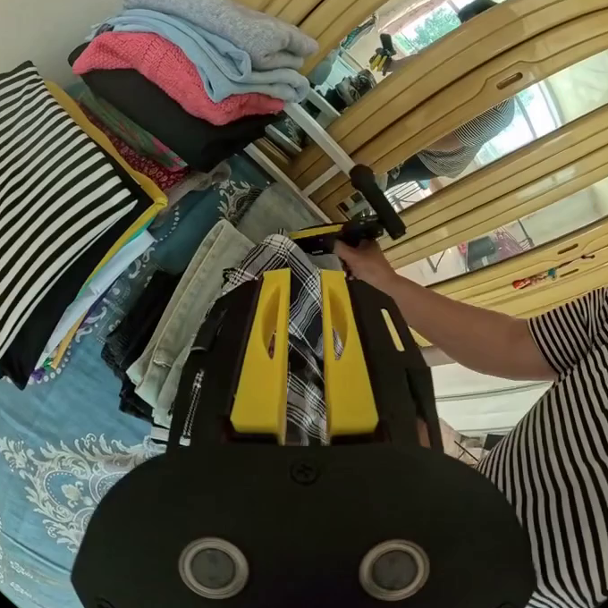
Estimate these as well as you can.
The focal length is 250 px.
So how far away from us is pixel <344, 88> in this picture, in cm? Looks like 113.9 centimeters.
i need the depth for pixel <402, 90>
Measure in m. Its depth is about 0.730 meters.
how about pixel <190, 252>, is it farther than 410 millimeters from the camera Yep.
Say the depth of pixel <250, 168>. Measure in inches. 39.2 inches.
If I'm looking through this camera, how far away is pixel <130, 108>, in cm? Maybe 46.1 centimeters.
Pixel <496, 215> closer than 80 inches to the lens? Yep.
